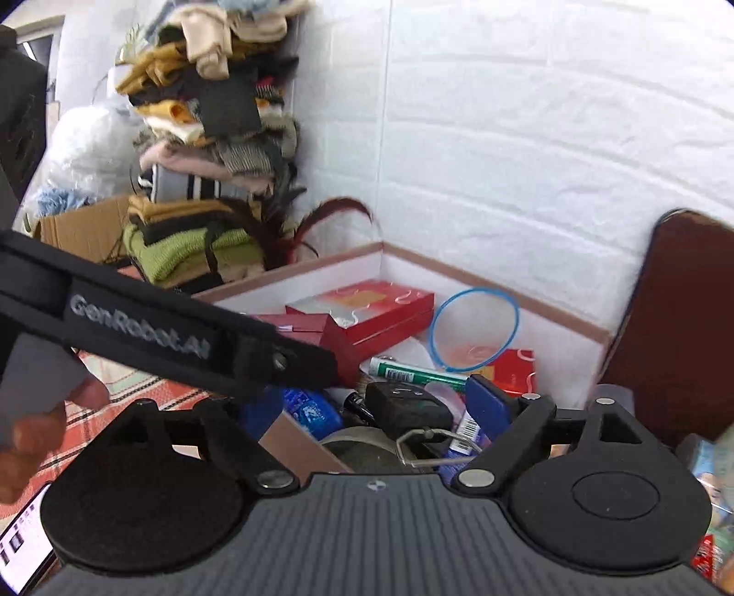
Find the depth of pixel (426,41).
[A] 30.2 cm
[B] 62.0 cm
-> A
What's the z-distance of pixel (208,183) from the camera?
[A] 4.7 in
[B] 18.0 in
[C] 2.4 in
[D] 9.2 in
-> B
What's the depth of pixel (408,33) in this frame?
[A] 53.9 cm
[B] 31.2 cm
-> B
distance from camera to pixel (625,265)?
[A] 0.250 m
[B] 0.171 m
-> A
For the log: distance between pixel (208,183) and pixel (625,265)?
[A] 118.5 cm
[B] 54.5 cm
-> B
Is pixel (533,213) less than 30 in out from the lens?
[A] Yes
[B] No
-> A
